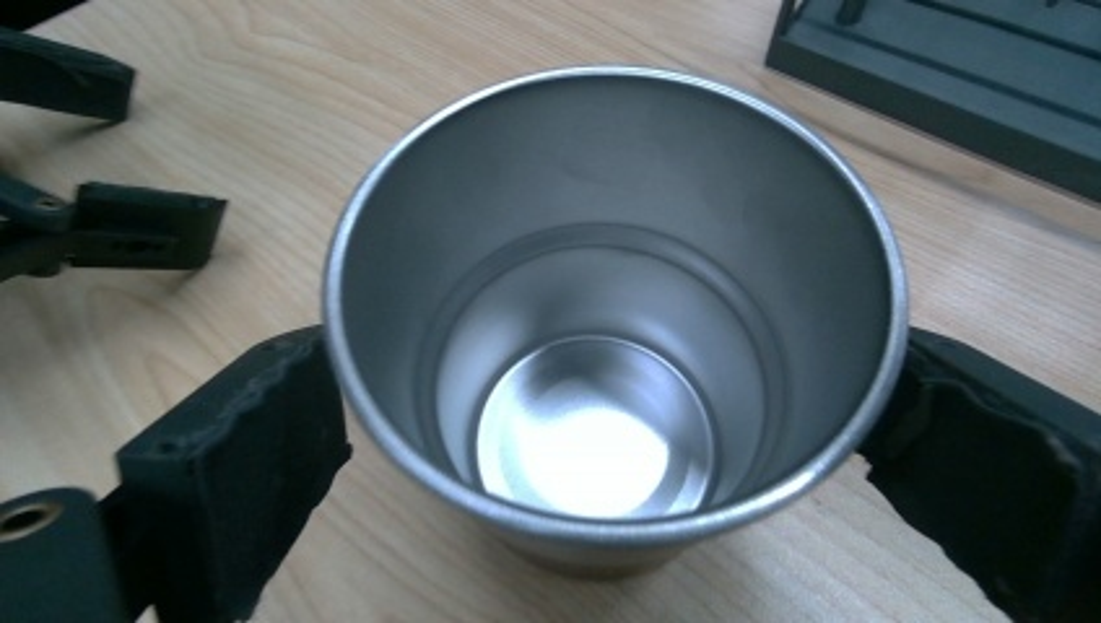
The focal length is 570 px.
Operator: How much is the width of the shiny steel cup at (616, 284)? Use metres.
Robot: Approximately 0.074 m
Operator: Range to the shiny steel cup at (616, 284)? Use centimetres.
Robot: Approximately 13.8 cm
